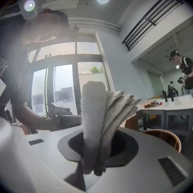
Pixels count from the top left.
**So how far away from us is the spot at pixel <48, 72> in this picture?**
1.38 m

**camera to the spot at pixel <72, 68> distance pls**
1.62 m

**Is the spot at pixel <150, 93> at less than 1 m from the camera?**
no

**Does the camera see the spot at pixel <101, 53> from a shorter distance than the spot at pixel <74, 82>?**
no

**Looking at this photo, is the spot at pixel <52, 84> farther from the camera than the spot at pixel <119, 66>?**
no

